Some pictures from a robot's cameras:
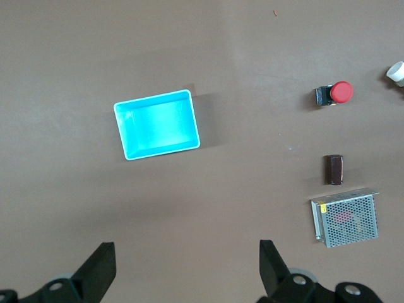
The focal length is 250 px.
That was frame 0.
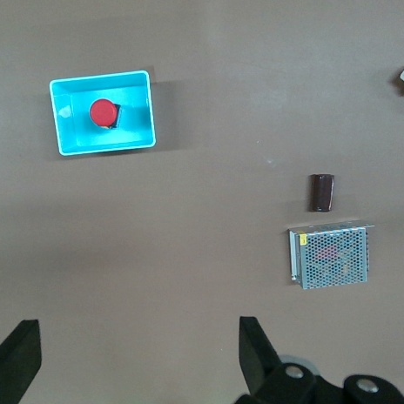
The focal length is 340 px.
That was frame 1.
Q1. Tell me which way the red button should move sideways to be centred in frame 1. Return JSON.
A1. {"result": "right"}

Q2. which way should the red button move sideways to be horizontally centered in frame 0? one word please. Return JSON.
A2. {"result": "left"}

